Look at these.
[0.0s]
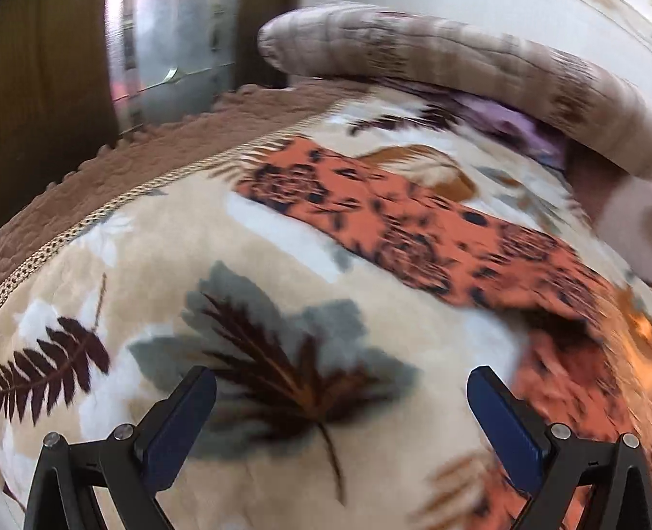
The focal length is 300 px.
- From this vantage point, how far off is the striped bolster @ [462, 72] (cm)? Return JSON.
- {"answer_cm": 32.7}
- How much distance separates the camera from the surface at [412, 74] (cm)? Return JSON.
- {"answer_cm": 38.7}
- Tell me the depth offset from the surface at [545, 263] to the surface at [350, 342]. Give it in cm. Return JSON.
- {"answer_cm": -3.3}
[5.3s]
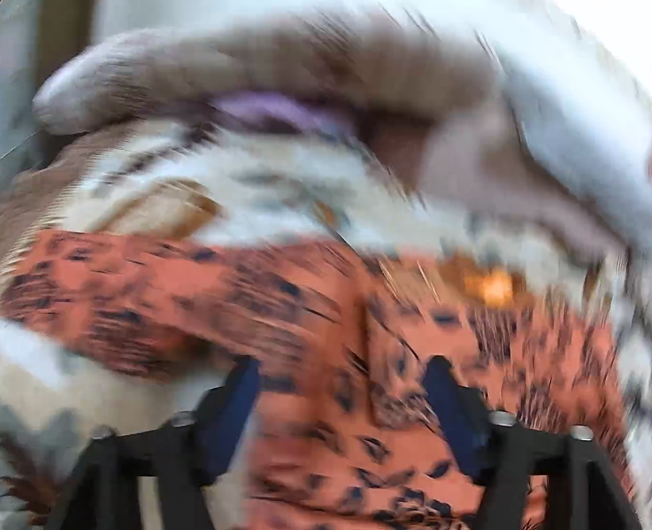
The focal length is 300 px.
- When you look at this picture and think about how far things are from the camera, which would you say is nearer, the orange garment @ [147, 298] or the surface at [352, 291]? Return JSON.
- {"answer": "orange garment @ [147, 298]"}
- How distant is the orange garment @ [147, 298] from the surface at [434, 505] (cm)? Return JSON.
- {"answer_cm": 26.7}
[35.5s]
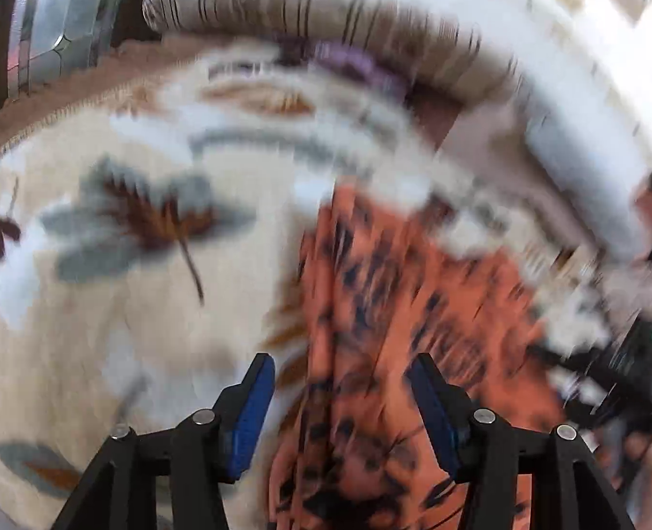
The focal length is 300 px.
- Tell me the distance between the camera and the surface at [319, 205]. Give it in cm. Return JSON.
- {"answer_cm": 27.1}
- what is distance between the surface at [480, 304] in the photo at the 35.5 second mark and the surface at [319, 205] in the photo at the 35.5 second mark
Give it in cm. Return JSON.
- {"answer_cm": 16.6}
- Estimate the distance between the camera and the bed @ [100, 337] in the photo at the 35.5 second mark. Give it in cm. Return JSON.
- {"answer_cm": 12.0}
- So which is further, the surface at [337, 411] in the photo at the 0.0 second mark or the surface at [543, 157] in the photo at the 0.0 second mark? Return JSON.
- {"answer": "surface at [543, 157] in the photo at the 0.0 second mark"}
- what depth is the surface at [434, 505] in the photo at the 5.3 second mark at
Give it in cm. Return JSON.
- {"answer_cm": 14.0}
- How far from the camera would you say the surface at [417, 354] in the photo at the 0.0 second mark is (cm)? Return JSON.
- {"answer_cm": 17.6}
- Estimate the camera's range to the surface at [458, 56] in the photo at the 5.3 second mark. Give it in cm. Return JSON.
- {"answer_cm": 25.7}
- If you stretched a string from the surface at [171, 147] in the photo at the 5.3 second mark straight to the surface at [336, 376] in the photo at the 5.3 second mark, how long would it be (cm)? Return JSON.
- {"answer_cm": 38.5}
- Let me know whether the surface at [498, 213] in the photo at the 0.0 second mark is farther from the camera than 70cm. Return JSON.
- {"answer": false}
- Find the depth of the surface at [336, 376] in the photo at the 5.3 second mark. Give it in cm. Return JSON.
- {"answer_cm": 20.4}
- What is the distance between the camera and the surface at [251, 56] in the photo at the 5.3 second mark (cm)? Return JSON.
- {"answer_cm": 28.0}
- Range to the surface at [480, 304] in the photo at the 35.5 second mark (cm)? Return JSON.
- {"answer_cm": 21.2}
